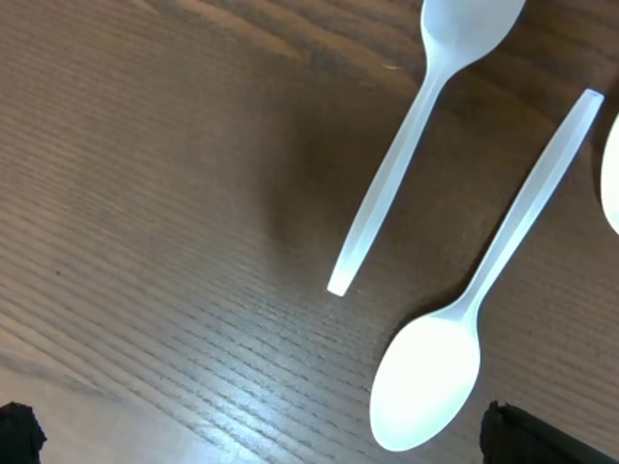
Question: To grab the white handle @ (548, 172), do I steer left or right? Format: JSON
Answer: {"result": "right"}

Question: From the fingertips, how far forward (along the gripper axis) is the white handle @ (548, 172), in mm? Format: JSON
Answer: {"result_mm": 121}

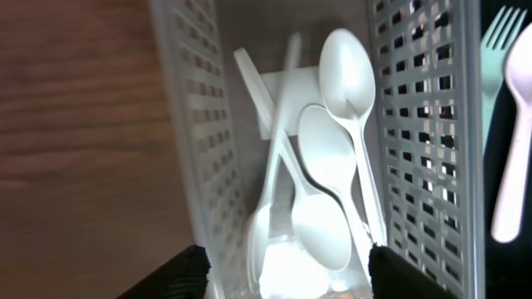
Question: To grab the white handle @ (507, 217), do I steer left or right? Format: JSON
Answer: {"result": "right"}

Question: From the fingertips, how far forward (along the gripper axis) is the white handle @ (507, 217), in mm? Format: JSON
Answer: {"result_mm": 101}

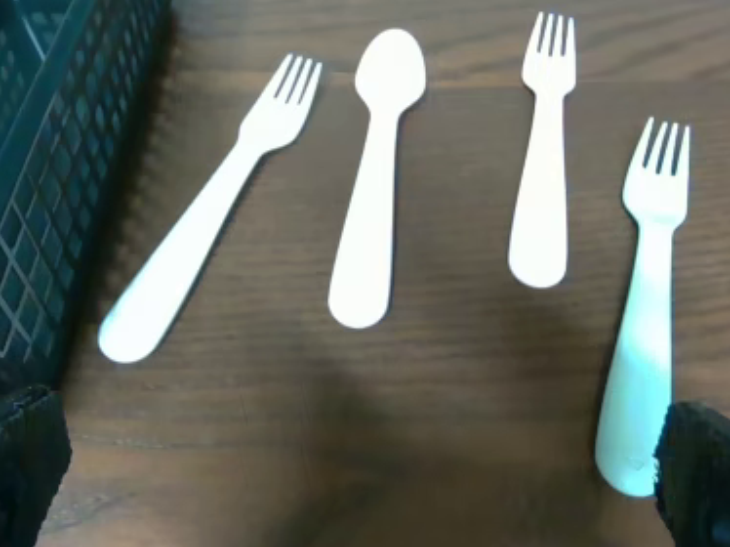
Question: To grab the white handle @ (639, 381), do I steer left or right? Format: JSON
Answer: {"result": "right"}

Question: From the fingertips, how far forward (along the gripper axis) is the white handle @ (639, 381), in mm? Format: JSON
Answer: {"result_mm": 103}

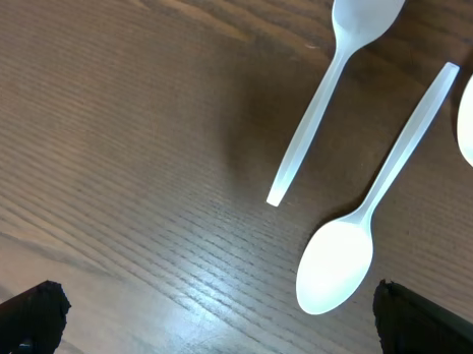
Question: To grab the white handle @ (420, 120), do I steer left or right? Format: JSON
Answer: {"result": "right"}

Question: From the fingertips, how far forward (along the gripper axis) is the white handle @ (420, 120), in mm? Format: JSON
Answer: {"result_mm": 121}

